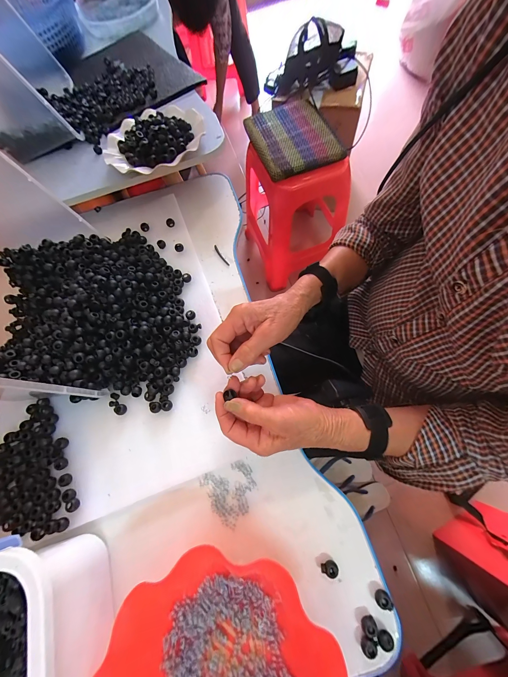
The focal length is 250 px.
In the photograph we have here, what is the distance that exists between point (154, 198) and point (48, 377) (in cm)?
40.2

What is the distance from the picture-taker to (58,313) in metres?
0.375

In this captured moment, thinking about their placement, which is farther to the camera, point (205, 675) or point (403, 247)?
point (403, 247)

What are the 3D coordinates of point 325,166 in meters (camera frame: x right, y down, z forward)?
(0.215, -0.515, 0.744)

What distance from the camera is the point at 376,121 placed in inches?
56.80

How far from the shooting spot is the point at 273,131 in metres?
0.790

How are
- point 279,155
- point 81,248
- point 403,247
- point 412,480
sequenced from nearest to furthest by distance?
point 412,480 < point 403,247 < point 81,248 < point 279,155

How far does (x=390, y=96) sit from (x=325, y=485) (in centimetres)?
199.2

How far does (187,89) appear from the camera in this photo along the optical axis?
0.537m

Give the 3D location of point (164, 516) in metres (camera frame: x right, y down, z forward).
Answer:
(-0.118, 0.234, 0.327)

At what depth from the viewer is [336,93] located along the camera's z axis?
85.8 cm

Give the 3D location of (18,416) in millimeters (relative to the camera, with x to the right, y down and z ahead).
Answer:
(-350, 117, 371)

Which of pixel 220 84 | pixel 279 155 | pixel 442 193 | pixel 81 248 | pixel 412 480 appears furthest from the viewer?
pixel 220 84

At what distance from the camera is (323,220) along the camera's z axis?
4.225 feet

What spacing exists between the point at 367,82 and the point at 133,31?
0.745 m

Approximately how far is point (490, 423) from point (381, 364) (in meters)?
0.155

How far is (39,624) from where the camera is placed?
20.6cm

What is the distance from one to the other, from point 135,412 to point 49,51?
909 millimetres

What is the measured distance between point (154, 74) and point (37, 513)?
84.7 centimetres

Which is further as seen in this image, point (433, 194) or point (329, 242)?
point (329, 242)

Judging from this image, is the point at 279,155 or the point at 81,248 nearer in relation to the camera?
the point at 81,248

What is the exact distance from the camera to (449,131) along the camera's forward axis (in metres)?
0.207

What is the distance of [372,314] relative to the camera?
377 mm
